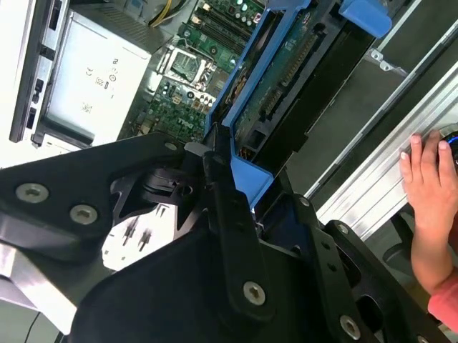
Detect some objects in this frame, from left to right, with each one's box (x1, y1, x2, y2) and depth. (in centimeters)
white power socket: [102, 204, 177, 271]; 61.8 cm
green motherboard: [120, 0, 264, 143]; 41.9 cm

